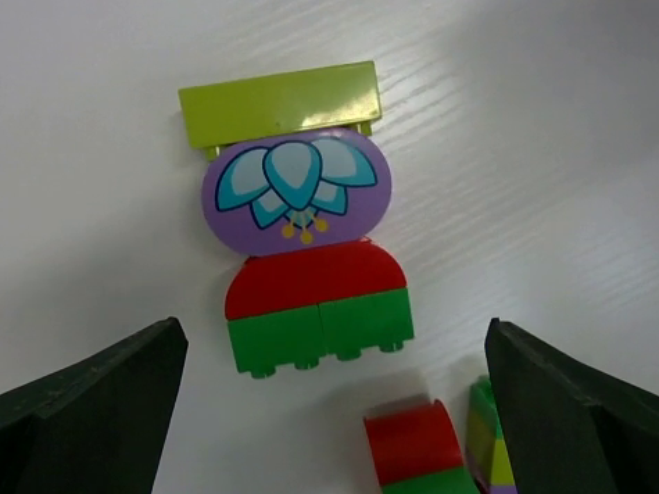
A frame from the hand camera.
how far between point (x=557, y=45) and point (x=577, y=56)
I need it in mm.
It's about 10mm.

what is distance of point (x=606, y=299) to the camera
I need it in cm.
Looks like 22.4cm.

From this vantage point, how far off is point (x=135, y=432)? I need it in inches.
4.7in, roughly.

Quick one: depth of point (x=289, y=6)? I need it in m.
Looks like 0.202m.

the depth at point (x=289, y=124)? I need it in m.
0.178m, roughly.

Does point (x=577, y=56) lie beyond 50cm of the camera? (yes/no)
No.

